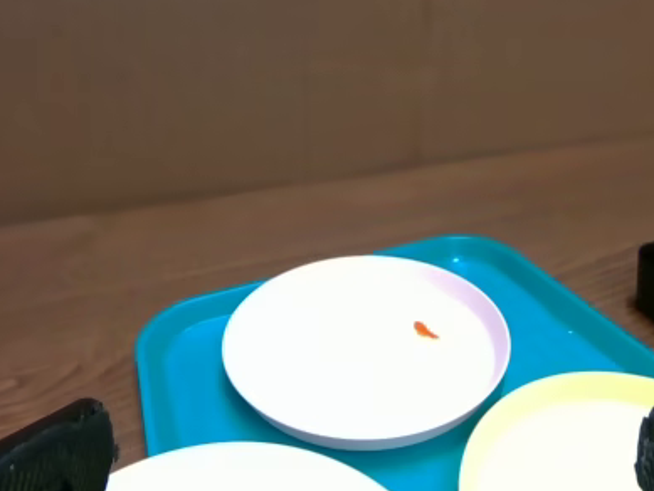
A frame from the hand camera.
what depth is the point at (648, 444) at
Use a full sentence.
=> The picture puts the point at (648, 444) at a depth of 8.9 centimeters.
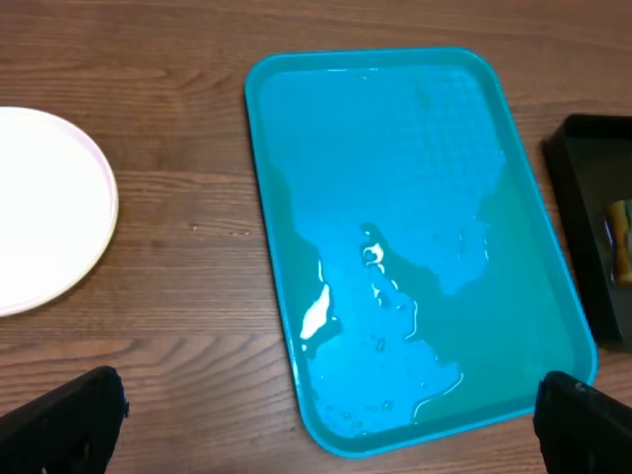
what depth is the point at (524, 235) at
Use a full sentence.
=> The picture puts the point at (524, 235) at a depth of 45.9 centimeters.
